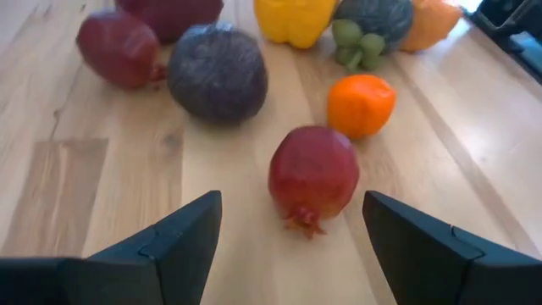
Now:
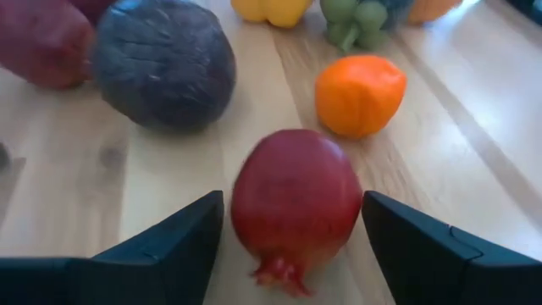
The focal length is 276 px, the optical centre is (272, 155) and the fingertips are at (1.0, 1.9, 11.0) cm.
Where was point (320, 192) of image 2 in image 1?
[332, 169]
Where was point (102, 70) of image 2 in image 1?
[178, 77]
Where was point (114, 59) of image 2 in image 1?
[187, 70]
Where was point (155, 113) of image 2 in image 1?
[213, 111]
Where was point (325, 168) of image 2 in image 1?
[335, 151]
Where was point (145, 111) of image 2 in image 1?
[206, 108]
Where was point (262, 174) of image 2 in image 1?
[291, 153]
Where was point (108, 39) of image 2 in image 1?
[184, 56]
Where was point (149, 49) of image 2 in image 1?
[212, 64]
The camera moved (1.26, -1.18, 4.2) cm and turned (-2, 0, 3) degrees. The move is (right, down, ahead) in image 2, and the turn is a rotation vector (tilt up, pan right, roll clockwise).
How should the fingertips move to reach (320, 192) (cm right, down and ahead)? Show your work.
Same point in image 1: (332, 169)
Lens distortion: small
With the camera's turn undone = (332, 169) rotated by (2, 0, -3) degrees = (332, 156)
Parallax in y = 156 - 192 = -36 px
Pixels from centre = 156 - 155 = 1 px
Depth = (focal length × move down - pixels from centre × move ahead) / parallax = (276 × (-1.18) - 1 × 4.2) / (-36) = (-325.68 - 4.2) / (-36) = -329.88 / (-36) = 9.2 cm
Right of the camera = (x - centre x) × depth / focal length = (320 - 272) × 9.2 / 276 = 1.6 cm
Down from the camera = (y - centre y) × depth / focal length = (192 - 155) × 9.2 / 276 = 1.2 cm
Offset = (right, down, depth) - fingertips = (1.6, 1.2, 9.2) - (1.0, 1.9, 11.0) = (0.6, -0.7, -1.8) cm
Would the fingertips close on that exact spot? maybe
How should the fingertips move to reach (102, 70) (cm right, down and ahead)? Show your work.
Same point in image 1: (178, 77)
Lens distortion: small
With the camera's turn undone = (178, 77) rotated by (2, 0, -3) degrees = (173, 72)
Parallax in x = 173 - 102 = 71 px
Pixels from centre = 173 - 272 = -99 px
Depth = (focal length × move right - pixels from centre × move ahead) / parallax = (276 × 1.26 - (-99) × 4.2) / 71 = (347.76 - (-415.8)) / 71 = 763.56 / 71 = 10.8 cm
Right of the camera ≈ -6.8 cm
Down from the camera ≈ -3.4 cm
Offset = (right, down, depth) - fingertips = (-6.8, -3.4, 10.8) - (1.0, 1.9, 11.0) = (-7.8, -5.3, -0.2) cm
Would the fingertips close on that exact spot? no
